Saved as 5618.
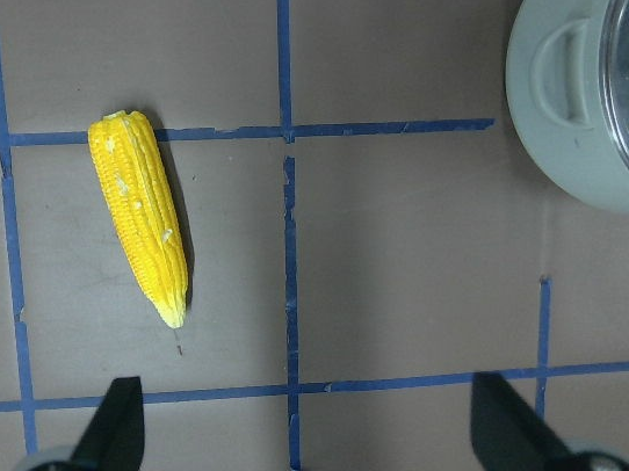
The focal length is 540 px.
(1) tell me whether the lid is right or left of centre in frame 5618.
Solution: Right.
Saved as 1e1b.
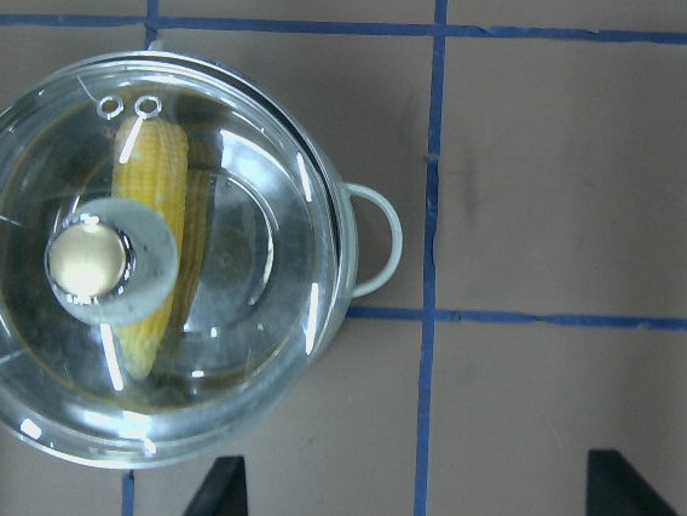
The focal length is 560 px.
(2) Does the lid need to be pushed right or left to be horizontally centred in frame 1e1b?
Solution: Right.
